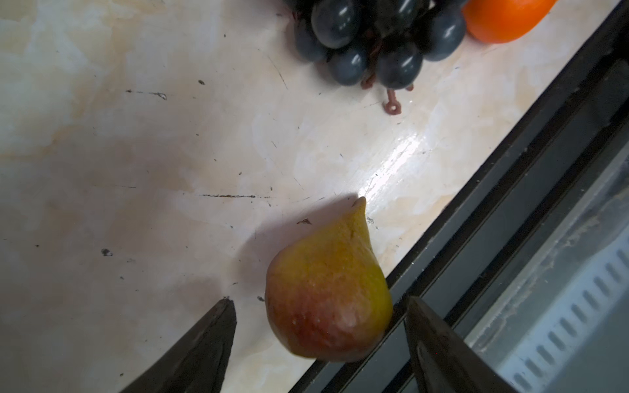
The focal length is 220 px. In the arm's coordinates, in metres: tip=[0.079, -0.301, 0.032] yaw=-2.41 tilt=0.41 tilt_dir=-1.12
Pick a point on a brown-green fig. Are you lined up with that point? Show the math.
Brown-green fig: pixel (326, 296)
Where the gripper would land: (317, 313)
Offset right in the picture ≈ 0.000 m
Offset up in the picture ≈ 0.018 m
Picture right, in the arm's axes = (cos(yaw), sin(yaw)) = (cos(-2.41), sin(-2.41)) = (-0.744, -0.668)
Picture up, in the arm's axes = (-sin(yaw), cos(yaw)) = (0.668, -0.744)
Move = offset right * picture right + offset up * picture up = 0.000 * (-0.744, -0.668) + 0.018 * (0.668, -0.744) = (0.012, -0.013) m
Goal = tip + move = (0.079, -0.301) + (0.012, -0.013) = (0.091, -0.314) m
Distance to move = sqrt(0.012^2 + (-0.013)^2) = 0.018 m
Lined up (within 0.02 m)? 0.018 < 0.02, so yes
